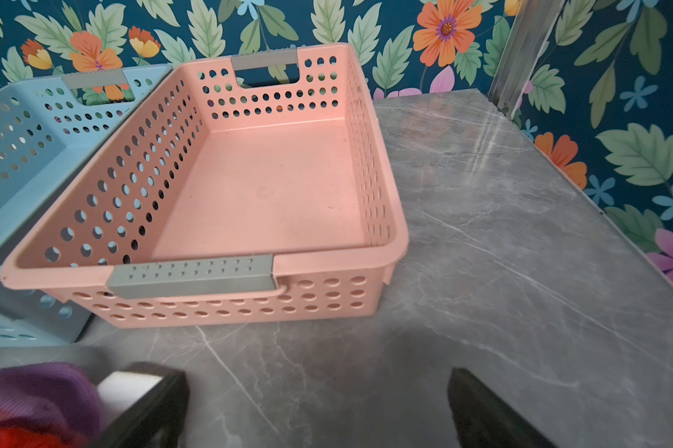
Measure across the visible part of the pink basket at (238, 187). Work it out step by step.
Real size ≈ 21.0 cm
Opposite edges: (60, 196), (393, 177)
Size in the image = √((393 - 60)² + (196 - 177)²) = 334 px
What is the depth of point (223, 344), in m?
0.190
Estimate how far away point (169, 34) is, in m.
0.367
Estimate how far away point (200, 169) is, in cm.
32.1
